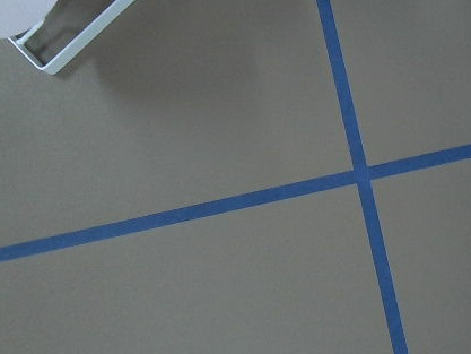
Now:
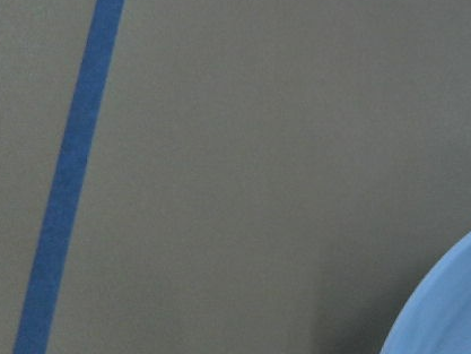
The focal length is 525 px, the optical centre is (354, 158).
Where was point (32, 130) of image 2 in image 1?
[370, 317]
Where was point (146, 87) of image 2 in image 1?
[412, 274]
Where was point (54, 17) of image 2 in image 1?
[352, 254]
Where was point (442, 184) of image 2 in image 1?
out of view
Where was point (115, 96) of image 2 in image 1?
[400, 284]
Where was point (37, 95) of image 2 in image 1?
[364, 298]
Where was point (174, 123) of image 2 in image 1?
[434, 287]
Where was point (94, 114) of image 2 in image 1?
[394, 298]
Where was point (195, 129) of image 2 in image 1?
[445, 286]
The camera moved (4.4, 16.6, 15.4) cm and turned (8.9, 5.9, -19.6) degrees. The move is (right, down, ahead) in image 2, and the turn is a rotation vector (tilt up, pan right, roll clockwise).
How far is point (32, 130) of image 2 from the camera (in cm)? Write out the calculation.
Same point in image 1: (370, 317)
Lens distortion: small
Without the rotation = (370, 317) rotated by (-8.9, -5.9, 19.6) degrees = (243, 398)
Shift in y = 398 − 130 = 268 px
Pixels from centre = 398 − 158 = 240 px
Depth = (focal length × move down − pixels from centre × move ahead) ÷ shift = (525 × 16.6 − 240 × 15.4) ÷ 268 = (8715 − 3696) ÷ 268 = 5019 ÷ 268 = 18.7 cm
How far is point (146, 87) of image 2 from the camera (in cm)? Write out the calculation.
Same point in image 1: (412, 274)
Lens distortion: small
Without the rotation = (412, 274) rotated by (-8.9, -5.9, 19.6) degrees = (302, 366)
Shift in y = 366 − 87 = 279 px
Pixels from centre = 366 − 158 = 208 px
Depth = (focal length × move down − pixels from centre × move ahead) ÷ shift = (525 × 16.6 − 208 × 15.4) ÷ 279 = (8715 − 3203.2) ÷ 279 = 5511.8 ÷ 279 = 19.8 cm
